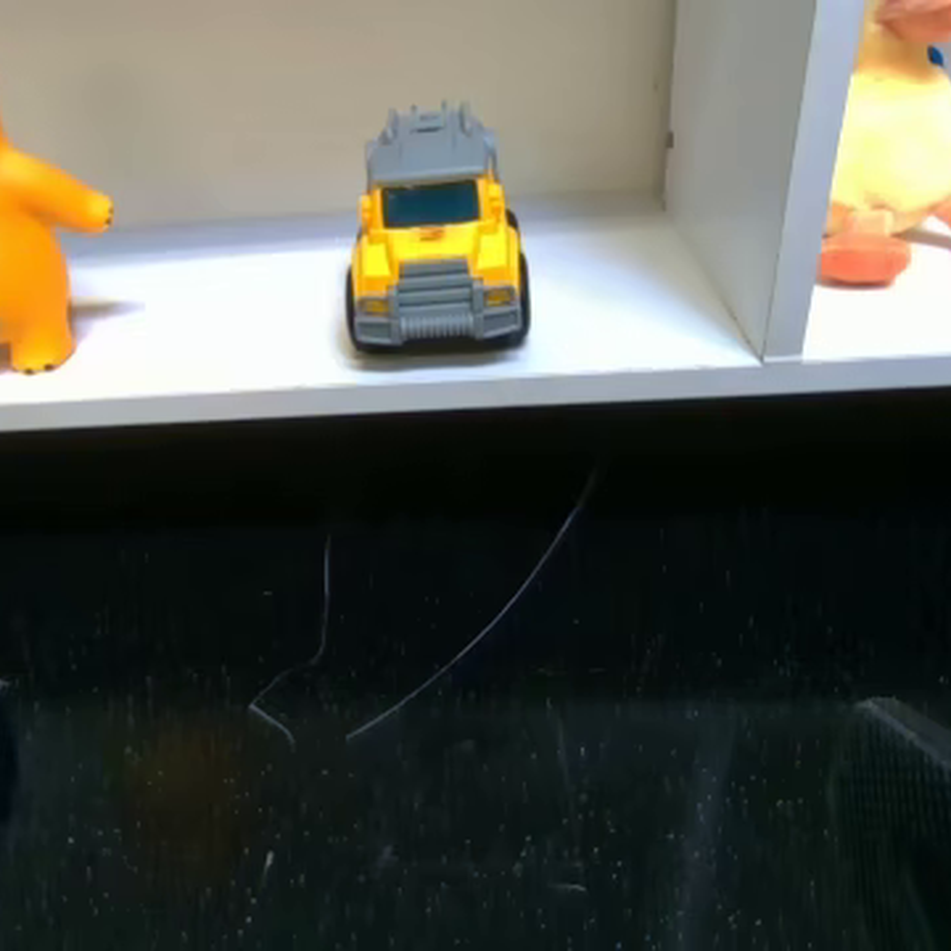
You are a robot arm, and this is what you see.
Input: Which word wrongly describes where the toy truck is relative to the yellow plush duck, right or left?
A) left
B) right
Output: B
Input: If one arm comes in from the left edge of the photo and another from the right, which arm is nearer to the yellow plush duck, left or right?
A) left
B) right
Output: B
